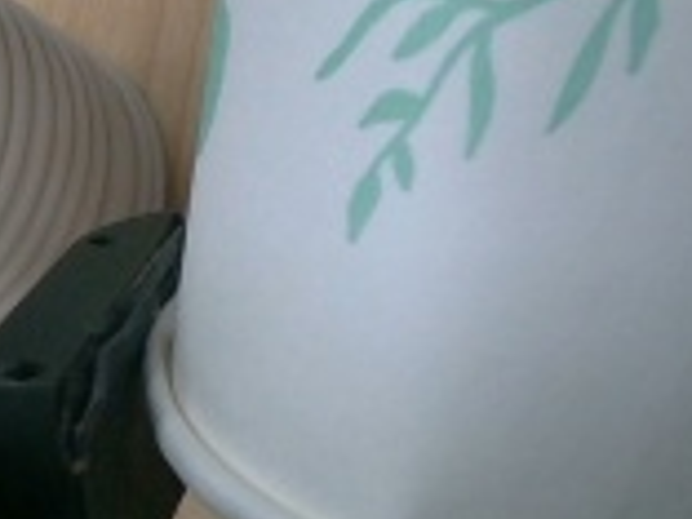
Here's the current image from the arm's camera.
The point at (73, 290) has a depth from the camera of 9 cm.
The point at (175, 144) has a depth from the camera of 21 cm.
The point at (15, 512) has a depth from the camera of 8 cm.
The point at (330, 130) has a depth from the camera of 6 cm.
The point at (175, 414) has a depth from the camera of 8 cm.
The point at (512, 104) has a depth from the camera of 5 cm.
